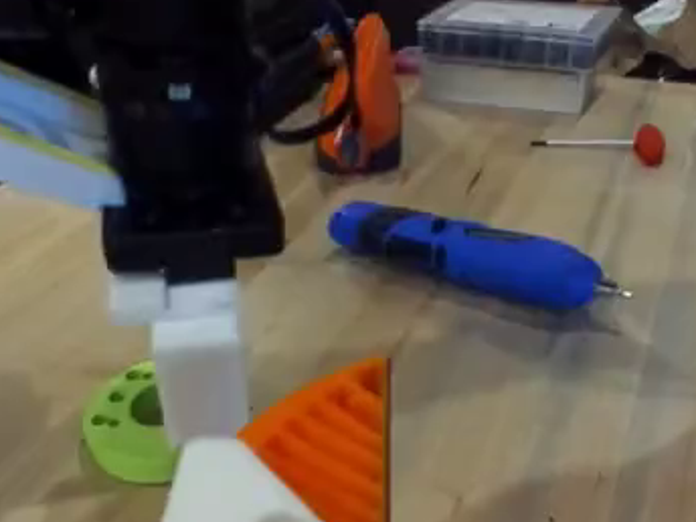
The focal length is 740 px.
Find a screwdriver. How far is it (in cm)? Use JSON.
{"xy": [525, 268], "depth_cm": 48.4}
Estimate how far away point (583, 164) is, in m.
0.693
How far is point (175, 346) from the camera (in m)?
0.261
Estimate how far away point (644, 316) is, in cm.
49.6
